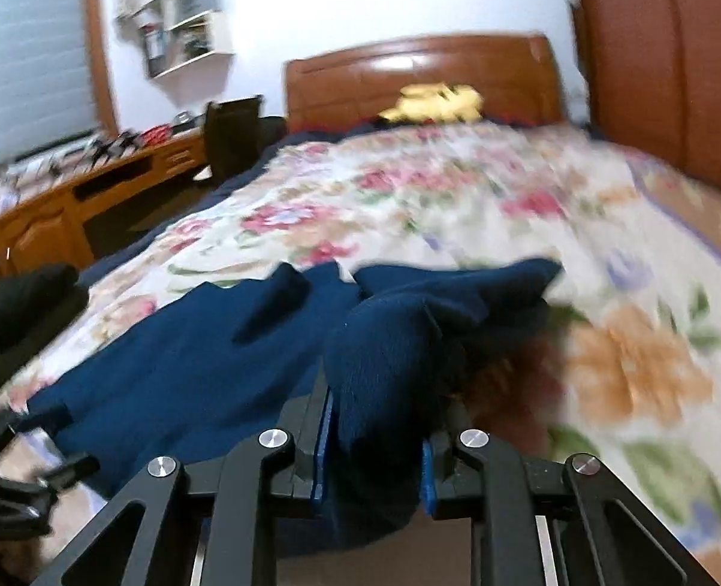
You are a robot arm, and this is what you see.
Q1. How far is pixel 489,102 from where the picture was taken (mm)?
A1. 1626

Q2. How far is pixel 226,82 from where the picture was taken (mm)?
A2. 1842

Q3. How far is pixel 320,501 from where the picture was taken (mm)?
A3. 62

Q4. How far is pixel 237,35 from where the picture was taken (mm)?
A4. 1722

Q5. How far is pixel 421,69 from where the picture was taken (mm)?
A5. 1641

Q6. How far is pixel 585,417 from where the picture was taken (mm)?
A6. 206

